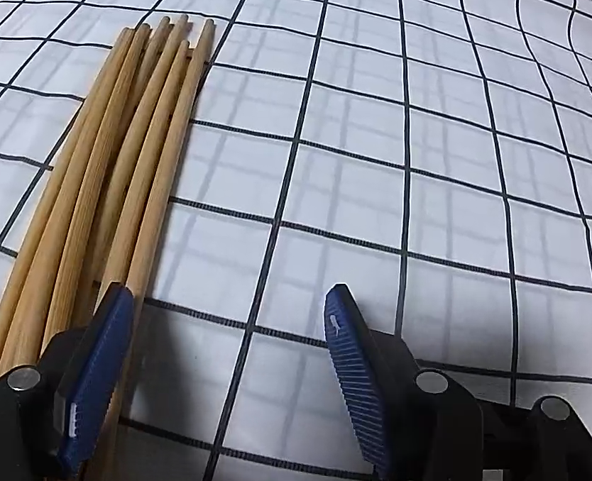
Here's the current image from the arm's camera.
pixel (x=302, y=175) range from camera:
162 mm
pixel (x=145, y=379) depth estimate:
119 mm
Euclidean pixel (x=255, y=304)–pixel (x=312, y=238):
31 mm
